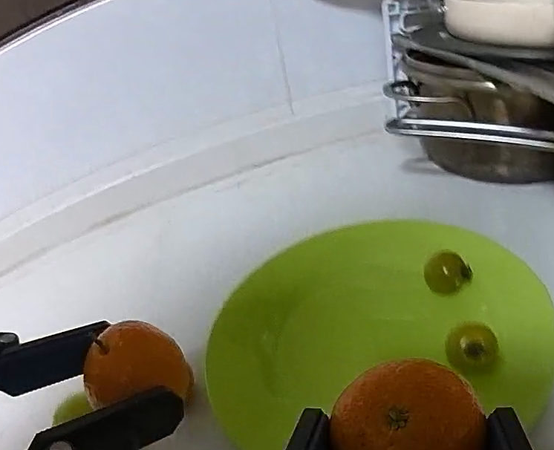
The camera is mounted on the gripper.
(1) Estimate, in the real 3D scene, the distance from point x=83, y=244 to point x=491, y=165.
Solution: 45.4 centimeters
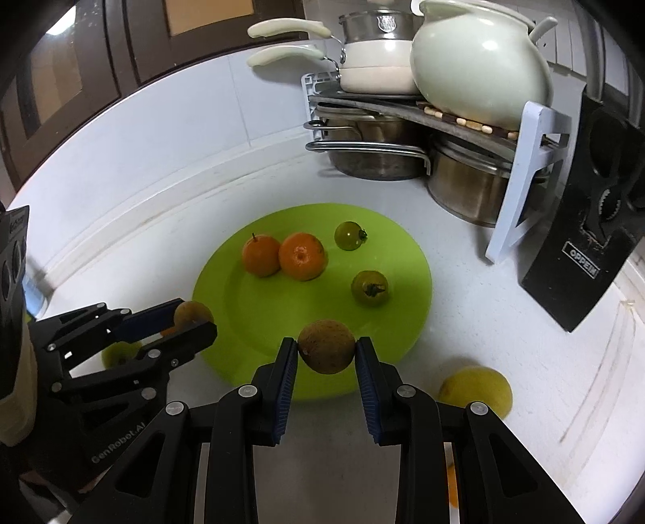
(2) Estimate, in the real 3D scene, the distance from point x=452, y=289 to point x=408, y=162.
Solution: 21.5 centimeters
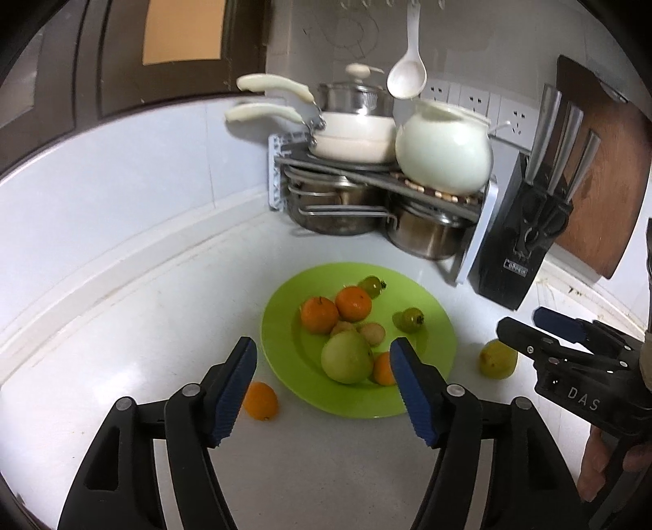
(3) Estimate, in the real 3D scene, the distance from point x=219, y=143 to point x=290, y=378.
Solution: 39.1 centimeters
